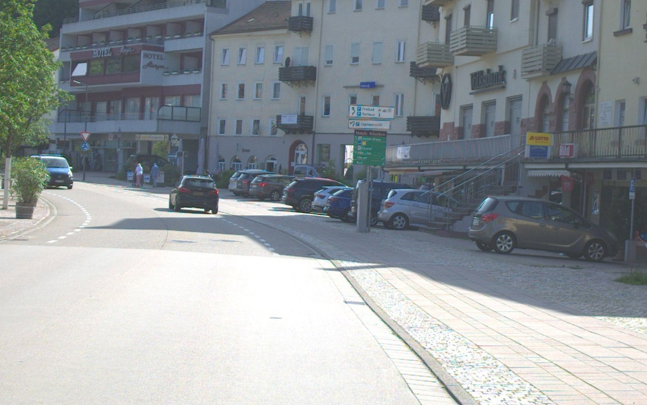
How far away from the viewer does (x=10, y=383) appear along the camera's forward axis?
11.1 m

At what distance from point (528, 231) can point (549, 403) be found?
28.1 meters

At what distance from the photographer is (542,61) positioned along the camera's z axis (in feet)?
186

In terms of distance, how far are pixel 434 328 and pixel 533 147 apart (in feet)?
115

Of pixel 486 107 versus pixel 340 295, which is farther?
pixel 486 107

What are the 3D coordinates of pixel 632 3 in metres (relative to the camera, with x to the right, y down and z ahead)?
(10.39, -6.62, 47.67)

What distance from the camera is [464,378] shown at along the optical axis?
12158mm

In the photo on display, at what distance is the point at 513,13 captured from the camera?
62.0 m

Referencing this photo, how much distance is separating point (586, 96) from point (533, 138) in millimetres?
2549

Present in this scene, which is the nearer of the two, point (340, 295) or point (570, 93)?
point (340, 295)

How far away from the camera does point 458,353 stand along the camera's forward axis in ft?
46.7

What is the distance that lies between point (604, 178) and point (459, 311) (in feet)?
92.2

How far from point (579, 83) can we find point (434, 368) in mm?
40170

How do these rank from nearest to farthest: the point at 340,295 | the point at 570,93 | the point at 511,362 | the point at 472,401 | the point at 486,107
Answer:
the point at 472,401
the point at 511,362
the point at 340,295
the point at 570,93
the point at 486,107

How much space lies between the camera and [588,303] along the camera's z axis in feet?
70.2

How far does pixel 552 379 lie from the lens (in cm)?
1222

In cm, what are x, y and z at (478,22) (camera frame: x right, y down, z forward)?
(743, -855, 6793)

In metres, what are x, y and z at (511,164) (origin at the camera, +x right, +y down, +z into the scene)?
(6.90, -1.37, 51.95)

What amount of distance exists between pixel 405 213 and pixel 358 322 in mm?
34865

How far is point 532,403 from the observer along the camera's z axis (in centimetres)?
1058

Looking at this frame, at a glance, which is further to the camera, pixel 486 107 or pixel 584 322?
pixel 486 107

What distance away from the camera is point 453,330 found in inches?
669

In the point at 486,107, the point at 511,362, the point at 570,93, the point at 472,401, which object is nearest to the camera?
the point at 472,401
